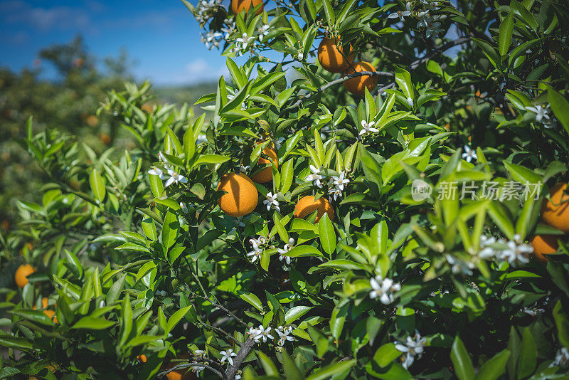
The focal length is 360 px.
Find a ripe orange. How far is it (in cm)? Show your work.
Location: (237, 194)
Edge pixels: (231, 172), (242, 215)
Apparent size = √((242 − 231)² + (215 − 172)²) = 44 px
Physical size ≈ 7.5 cm
Depth = focal length × physical size / apparent size = 360 × 7.5 / 44 = 61.4 cm
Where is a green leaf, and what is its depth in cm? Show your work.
Location: (125, 320)
Edge pixels: (121, 345), (128, 294)
Apparent size = √((128 − 121)² + (345 − 294)²) = 51 px
Physical size ≈ 7.6 cm
Depth = focal length × physical size / apparent size = 360 × 7.6 / 51 = 53.6 cm
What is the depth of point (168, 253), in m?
0.667
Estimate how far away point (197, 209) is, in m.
0.645
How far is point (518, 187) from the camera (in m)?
0.533
